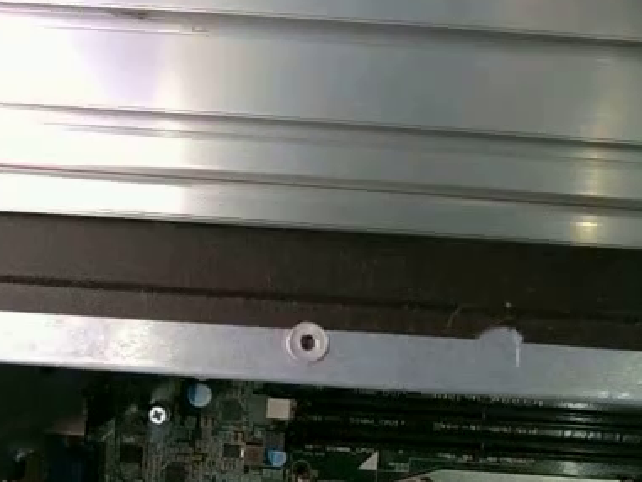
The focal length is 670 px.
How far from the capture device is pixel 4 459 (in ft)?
0.481

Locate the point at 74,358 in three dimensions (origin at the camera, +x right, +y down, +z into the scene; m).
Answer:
(-0.030, 0.014, 0.080)

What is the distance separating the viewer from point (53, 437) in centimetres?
21.0

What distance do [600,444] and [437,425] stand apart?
55 mm

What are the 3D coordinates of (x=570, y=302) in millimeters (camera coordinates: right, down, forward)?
(29, 7, 79)

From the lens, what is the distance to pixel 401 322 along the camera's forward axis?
0.262ft

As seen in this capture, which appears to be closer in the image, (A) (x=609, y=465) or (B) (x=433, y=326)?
(B) (x=433, y=326)

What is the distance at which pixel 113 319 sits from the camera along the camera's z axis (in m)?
0.079

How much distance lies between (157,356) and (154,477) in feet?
0.532

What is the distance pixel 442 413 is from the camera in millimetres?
224

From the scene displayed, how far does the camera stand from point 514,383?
80 mm

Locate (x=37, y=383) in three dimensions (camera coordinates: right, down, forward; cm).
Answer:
(-6.0, 3.0, 13.8)

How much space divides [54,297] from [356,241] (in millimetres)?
37

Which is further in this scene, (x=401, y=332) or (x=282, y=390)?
(x=282, y=390)

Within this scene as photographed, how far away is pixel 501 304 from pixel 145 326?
4.2 cm

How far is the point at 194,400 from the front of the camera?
21.8 centimetres

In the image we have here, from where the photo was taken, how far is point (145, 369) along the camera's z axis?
80mm

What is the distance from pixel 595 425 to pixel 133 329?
0.192 meters

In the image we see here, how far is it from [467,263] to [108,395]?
17.5cm

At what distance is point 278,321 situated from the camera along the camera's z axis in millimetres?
80
